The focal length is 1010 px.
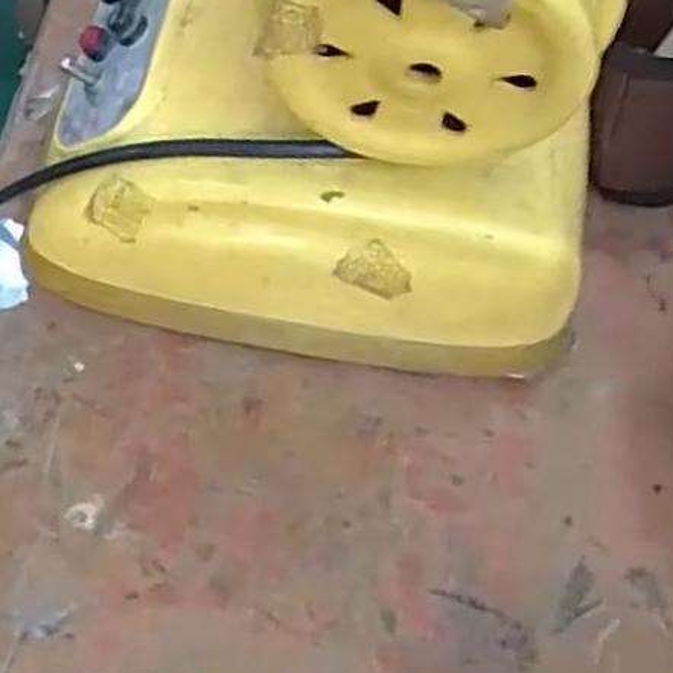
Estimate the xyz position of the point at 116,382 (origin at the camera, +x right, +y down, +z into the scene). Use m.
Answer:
(-0.085, 0.017, 0.385)

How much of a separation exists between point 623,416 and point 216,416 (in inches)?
6.09

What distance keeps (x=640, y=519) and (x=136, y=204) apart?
0.699ft

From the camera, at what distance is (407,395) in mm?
396

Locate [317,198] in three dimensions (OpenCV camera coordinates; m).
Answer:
(-0.007, -0.046, 0.335)

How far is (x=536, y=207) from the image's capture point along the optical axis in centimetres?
34.7

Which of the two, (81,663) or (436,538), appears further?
(436,538)

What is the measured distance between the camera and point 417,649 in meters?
0.359

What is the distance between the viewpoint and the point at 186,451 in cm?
37.6

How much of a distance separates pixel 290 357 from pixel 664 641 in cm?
15.9

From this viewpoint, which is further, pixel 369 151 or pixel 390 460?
pixel 390 460

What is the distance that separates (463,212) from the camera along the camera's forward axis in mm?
338

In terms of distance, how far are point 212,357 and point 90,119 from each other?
103 millimetres

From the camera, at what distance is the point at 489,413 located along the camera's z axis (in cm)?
39.9

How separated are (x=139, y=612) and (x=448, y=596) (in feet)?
0.347

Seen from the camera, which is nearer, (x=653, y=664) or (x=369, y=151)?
(x=369, y=151)

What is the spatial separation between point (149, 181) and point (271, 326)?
3.00 inches

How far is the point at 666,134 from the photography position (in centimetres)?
40.2

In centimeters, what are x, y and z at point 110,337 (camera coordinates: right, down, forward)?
(-8.9, 0.0, 39.2)

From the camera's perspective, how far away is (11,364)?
38.3 cm

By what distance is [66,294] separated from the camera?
390 millimetres
